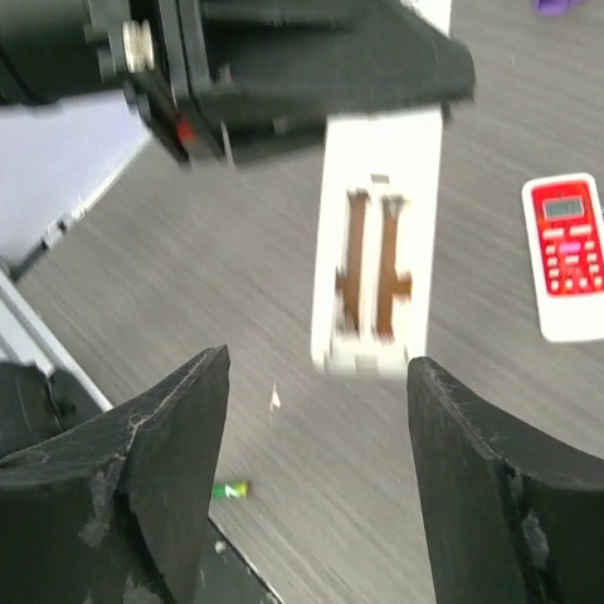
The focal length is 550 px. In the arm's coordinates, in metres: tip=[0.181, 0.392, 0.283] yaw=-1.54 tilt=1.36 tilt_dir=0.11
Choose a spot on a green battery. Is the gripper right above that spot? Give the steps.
Green battery: at (232, 490)
Going straight down, the gripper lands at: (441, 492)
Error right in the image ≈ -0.154 m
Error up in the image ≈ 0.005 m
Image right, in the arm's axes = (cos(yaw), sin(yaw)) = (cos(-1.54), sin(-1.54)) = (0.031, -1.000)
Image up, in the arm's axes = (-sin(yaw), cos(yaw)) = (1.000, 0.031)
Move = error right * image right + error up * image up = -0.154 * (0.031, -1.000) + 0.005 * (1.000, 0.031) = (0.000, 0.154) m
New position = tip + move = (0.181, 0.392) + (0.000, 0.154) = (0.181, 0.546) m
Distance to move = sqrt(0.000^2 + 0.154^2) = 0.154 m
Lined up (within 0.02 m)? 0.154 >= 0.02, so no
